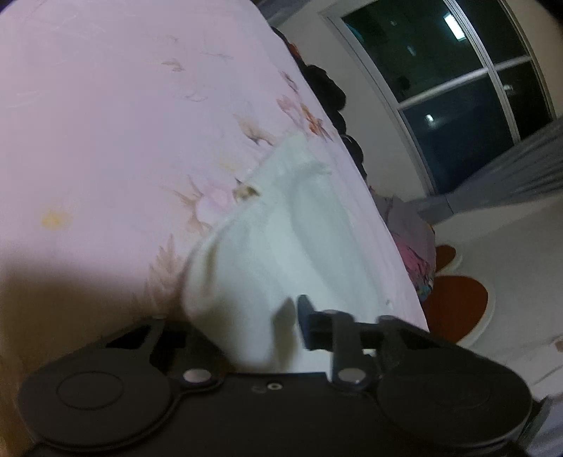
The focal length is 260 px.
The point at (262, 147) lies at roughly 20.3 centimetres from the camera.
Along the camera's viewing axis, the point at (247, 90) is 21.8 centimetres out.
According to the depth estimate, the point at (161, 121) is 12.4 centimetres from the camera.
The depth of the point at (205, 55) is 17.9 centimetres.
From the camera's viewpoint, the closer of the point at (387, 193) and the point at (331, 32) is the point at (331, 32).
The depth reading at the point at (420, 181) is 178.8 centimetres.
